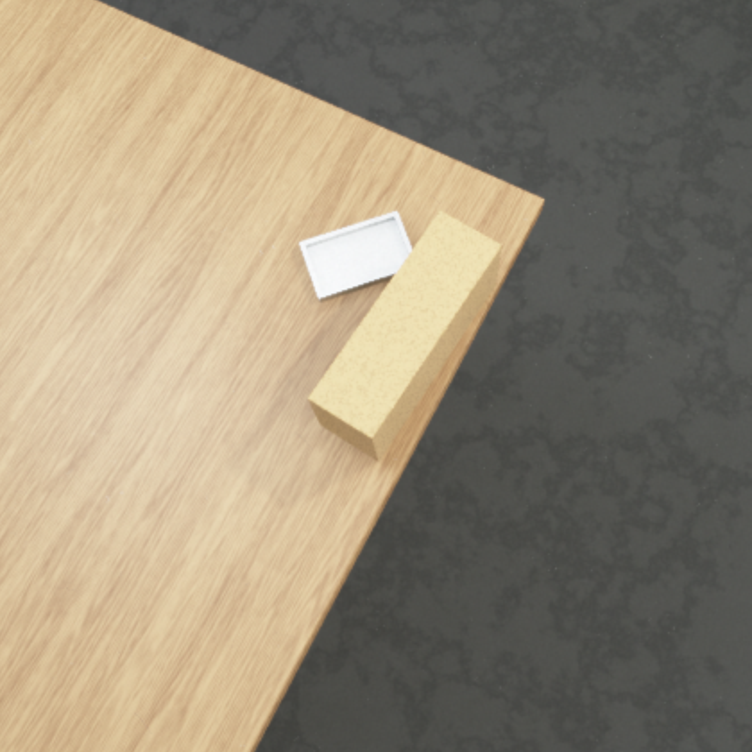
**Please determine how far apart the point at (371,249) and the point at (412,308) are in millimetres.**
157

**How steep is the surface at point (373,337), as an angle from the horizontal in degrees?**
0

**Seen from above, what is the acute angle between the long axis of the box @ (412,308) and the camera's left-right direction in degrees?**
57

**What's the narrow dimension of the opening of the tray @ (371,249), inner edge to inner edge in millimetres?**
62

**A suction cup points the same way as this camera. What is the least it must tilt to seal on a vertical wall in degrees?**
71

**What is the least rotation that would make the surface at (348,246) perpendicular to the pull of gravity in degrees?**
2

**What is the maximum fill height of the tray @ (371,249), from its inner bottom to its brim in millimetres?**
8

